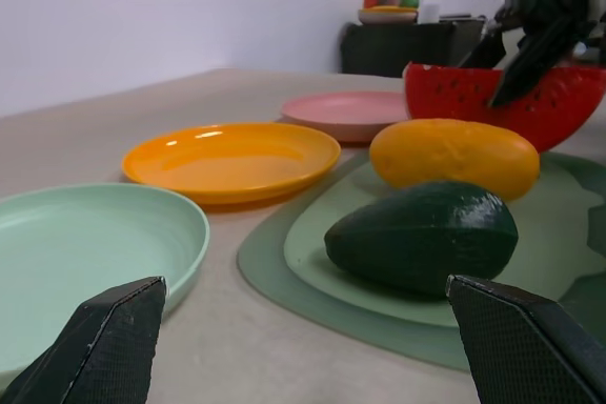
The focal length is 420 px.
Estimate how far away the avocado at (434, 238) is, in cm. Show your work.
True span ≈ 7.5 cm
Edge pixels: (349, 272), (507, 210)
Apparent span = √((507 - 349)² + (272 - 210)²) = 170 px
Depth = focal length × true span / apparent span = 420 × 7.5 / 170 = 18.5 cm
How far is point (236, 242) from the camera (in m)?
0.264
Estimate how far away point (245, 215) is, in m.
0.296
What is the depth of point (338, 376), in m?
0.168
